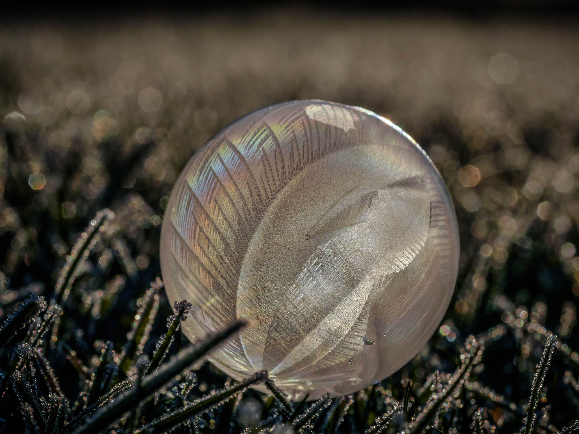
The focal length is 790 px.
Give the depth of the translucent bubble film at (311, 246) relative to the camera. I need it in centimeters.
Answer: 13.0cm.
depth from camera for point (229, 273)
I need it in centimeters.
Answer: It's 13.2cm away.
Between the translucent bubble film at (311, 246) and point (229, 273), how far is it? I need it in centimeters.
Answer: I'd say 1.5cm.
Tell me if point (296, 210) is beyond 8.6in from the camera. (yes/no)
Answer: No
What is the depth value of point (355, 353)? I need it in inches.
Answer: Depth: 5.2in.
